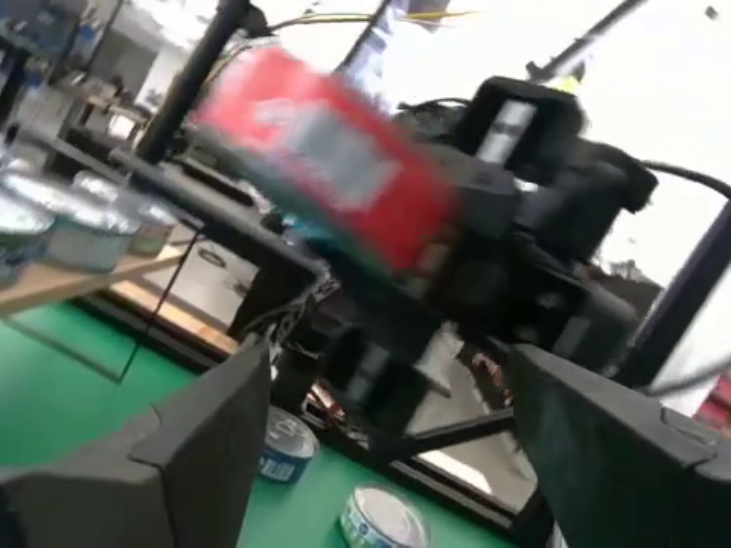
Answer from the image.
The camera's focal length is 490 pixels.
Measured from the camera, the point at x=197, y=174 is 1084mm away.
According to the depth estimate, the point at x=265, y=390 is 99mm from the camera.
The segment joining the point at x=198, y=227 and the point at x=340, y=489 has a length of 571mm.
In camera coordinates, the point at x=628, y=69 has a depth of 2994mm.
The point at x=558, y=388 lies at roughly 86mm from the camera.
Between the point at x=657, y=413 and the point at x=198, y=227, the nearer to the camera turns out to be the point at x=657, y=413.
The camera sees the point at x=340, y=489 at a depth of 520mm.
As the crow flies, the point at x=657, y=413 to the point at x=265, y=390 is 68mm.
